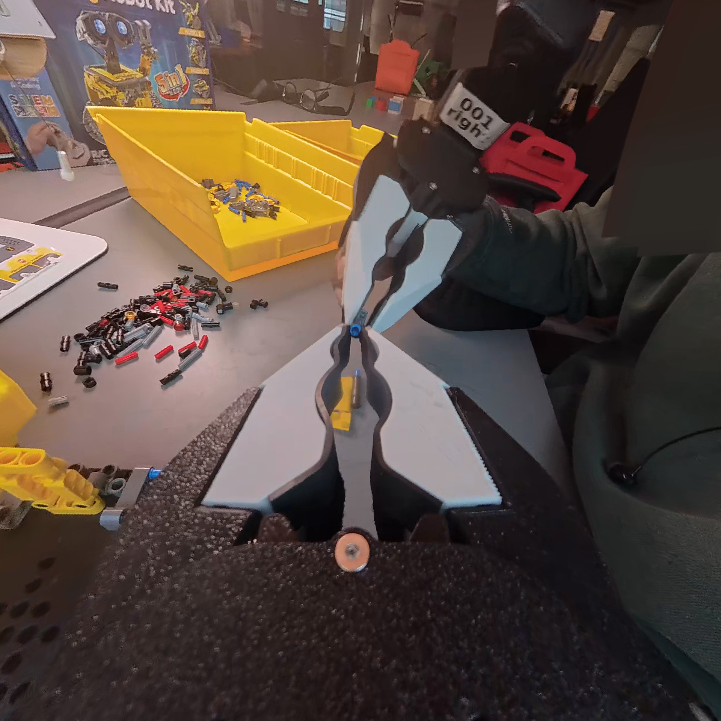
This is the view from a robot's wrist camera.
How far is the surface at (x=174, y=425) to the surface at (x=592, y=332), in m?
0.457 m
How far apart are the surface at (x=413, y=16) and the surface at (x=506, y=60) in real space, point to point, in m?
5.363 m
The surface at (x=136, y=202) vs the surface at (x=506, y=60): how much deeper into the scene is the first, in m?
0.286 m
Where along the depth axis is the surface at (x=174, y=425), counting from the camera, in m?
0.218 m
Calculate the distance from the surface at (x=51, y=417) to the surface at (x=136, y=202). (in m)
0.370 m
Of the two, the surface at (x=486, y=461) and the surface at (x=413, y=16), which is closest to the camera?
the surface at (x=486, y=461)
Let me know the depth of the surface at (x=592, y=332). (in m)
0.375 m
Where along the depth axis is the surface at (x=51, y=417), counting from the camera, in m?
0.207 m
